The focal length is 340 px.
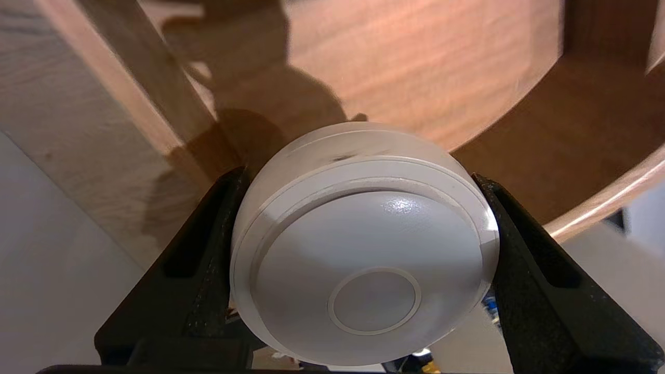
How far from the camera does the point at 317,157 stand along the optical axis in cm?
8.7

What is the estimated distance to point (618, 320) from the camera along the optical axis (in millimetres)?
68

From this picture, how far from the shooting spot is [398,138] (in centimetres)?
9.1

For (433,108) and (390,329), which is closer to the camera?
(390,329)

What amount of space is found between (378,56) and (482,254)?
0.566 ft

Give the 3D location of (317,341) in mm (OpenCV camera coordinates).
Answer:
(-4, 46, 102)

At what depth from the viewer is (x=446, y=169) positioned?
0.09 m

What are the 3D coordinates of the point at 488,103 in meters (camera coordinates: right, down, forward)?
(0.122, -0.067, 0.260)

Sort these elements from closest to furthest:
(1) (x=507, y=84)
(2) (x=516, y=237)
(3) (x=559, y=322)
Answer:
1. (3) (x=559, y=322)
2. (2) (x=516, y=237)
3. (1) (x=507, y=84)

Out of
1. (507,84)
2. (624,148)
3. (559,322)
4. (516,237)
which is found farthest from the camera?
(507,84)

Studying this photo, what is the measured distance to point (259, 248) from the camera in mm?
87

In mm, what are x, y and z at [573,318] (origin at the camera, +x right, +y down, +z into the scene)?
(50, 26, 68)

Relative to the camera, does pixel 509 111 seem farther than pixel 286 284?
Yes

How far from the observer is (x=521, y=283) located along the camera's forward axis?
84mm

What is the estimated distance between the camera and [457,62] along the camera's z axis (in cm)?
23.9

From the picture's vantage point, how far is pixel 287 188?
3.26 inches

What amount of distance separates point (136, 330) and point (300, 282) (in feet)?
0.13

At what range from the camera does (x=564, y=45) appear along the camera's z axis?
0.791 ft

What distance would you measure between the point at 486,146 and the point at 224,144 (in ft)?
0.65

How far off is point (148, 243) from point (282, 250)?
99.1 cm

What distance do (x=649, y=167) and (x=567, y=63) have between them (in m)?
0.11

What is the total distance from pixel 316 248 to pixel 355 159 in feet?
0.08
